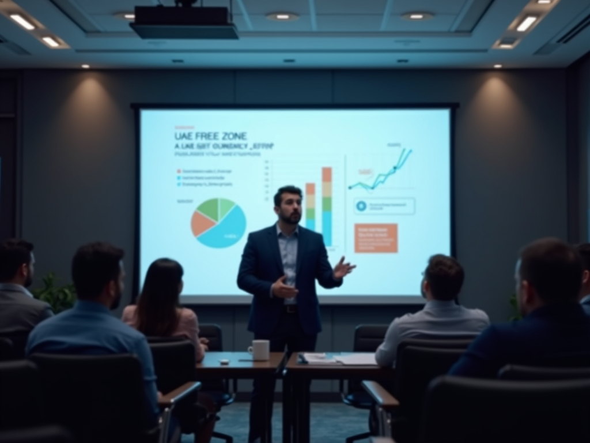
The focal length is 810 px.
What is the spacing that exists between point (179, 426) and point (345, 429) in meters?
3.14

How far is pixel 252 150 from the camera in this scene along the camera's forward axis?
8.00 meters

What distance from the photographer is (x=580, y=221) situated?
8.00m

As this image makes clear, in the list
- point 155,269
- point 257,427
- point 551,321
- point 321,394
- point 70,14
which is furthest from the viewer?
point 321,394

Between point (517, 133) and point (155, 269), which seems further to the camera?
point (517, 133)

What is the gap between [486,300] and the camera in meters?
8.04

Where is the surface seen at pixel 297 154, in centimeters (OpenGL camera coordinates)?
(3, 66, -798)

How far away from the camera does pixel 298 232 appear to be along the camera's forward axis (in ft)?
18.1

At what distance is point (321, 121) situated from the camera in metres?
8.04

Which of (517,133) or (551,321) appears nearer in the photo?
(551,321)

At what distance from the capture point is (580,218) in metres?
8.00

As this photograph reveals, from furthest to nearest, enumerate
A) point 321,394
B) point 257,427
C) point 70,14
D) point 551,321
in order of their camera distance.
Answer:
point 321,394 > point 70,14 > point 257,427 > point 551,321

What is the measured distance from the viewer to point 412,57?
7742 mm

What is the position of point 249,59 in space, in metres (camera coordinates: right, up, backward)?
(-0.43, 1.56, -7.78)

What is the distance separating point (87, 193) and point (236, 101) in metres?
1.76

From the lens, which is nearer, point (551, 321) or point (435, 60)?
point (551, 321)

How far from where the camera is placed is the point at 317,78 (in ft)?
26.7

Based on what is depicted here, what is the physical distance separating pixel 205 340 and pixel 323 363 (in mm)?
904

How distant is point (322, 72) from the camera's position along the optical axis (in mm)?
8164

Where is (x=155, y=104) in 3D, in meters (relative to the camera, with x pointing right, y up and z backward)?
(-1.39, 1.17, -8.08)

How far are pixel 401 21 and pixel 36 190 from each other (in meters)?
4.00

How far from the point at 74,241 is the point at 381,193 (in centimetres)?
311

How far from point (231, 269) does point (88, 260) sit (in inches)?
202
